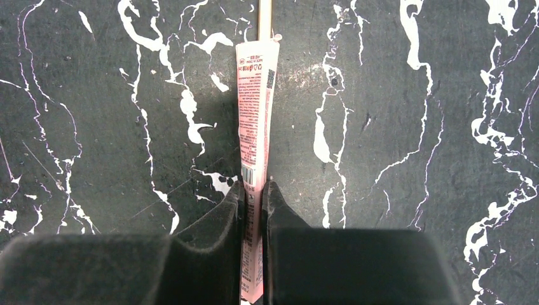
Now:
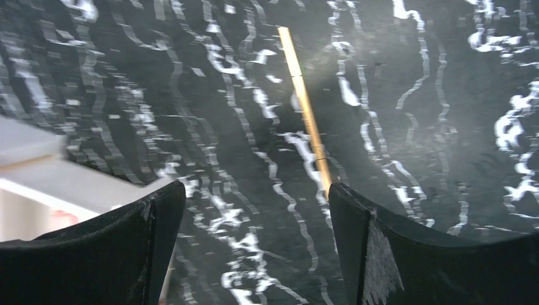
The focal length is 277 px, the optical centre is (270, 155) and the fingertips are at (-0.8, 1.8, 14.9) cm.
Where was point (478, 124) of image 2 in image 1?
[452, 225]
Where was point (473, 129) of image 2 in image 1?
[445, 230]
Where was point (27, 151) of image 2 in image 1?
out of view
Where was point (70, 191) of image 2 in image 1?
out of view
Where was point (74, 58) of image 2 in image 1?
out of view
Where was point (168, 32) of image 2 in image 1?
out of view
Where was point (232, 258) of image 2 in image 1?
out of view
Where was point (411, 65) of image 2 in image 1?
[407, 131]
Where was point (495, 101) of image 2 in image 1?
[474, 203]
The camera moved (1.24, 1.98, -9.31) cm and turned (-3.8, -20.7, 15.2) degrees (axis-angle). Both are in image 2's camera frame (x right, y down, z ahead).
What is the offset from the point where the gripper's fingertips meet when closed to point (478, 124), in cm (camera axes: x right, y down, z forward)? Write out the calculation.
Match in image 1: (452, 225)
Lens distortion: small
Without the rotation = (452, 225) rotated by (3.8, 20.7, -15.2) degrees = (664, 144)
Shift in x = 664 - 478 = 186 px
Pixels from centre = 664 - 270 = 394 px
Depth = (focal length · move right - pixels from centre · move ahead) / shift = (277 · 1.24 - 394 · (-9.31)) / 186 = (343.48 - (-3668.14)) / 186 = 4011.62 / 186 = 21.6 cm
Right of the camera ≈ 16.6 cm
Down from the camera ≈ -2.4 cm
Offset = (right, down, depth) - fingertips = (16.6, -2.4, 21.6) - (-0.8, 1.8, 14.9) = (17.4, -4.2, 6.7) cm
Would the fingertips close on that exact spot? no
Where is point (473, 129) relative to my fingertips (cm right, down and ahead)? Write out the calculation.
Match in image 1: (445, 230)
Lens distortion: small
Without the rotation = (445, 230) rotated by (3.8, 20.7, -15.2) degrees = (652, 153)
Shift in x = 652 - 473 = 179 px
Pixels from centre = 652 - 270 = 382 px
Depth = (focal length · move right - pixels from centre · move ahead) / shift = (277 · 1.24 - 382 · (-9.31)) / 179 = (343.48 - (-3556.42)) / 179 = 3899.9 / 179 = 21.8 cm
Right of the camera ≈ 16.3 cm
Down from the camera ≈ -2.0 cm
Offset = (right, down, depth) - fingertips = (16.3, -2.0, 21.8) - (-0.8, 1.8, 14.9) = (17.1, -3.8, 6.9) cm
Would the fingertips close on that exact spot? no
